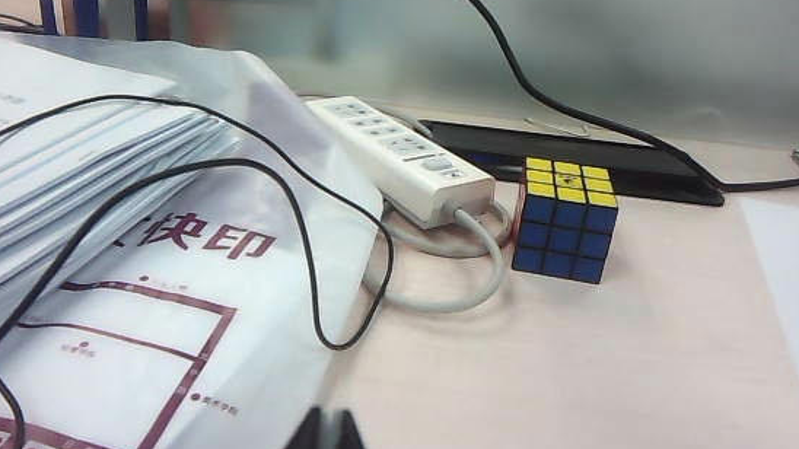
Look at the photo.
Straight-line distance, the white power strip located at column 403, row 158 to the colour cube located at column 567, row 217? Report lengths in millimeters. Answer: 127 mm
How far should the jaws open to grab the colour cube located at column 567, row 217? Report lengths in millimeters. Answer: 59 mm
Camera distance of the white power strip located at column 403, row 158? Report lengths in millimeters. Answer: 482 mm
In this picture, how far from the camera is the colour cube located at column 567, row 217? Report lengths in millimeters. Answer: 416 mm
